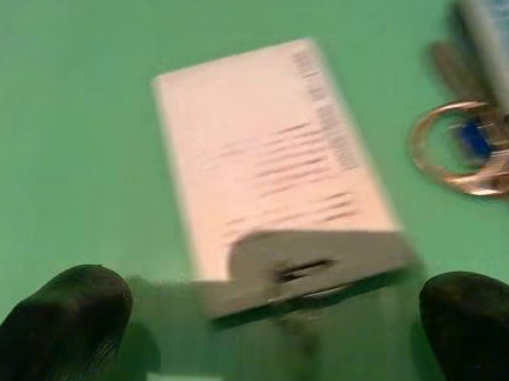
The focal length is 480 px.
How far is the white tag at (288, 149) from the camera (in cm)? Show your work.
Real span ~ 4.7 cm
Endpoints: (177, 182), (355, 130)
Span in the image = sqrt((355 - 177)**2 + (182 - 130)**2) = 185 px
Distance = focal length * real span / span in the image = 480 * 4.7 / 185 = 12.2 cm
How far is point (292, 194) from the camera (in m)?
0.11
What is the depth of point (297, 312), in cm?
11.0
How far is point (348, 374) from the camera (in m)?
0.10
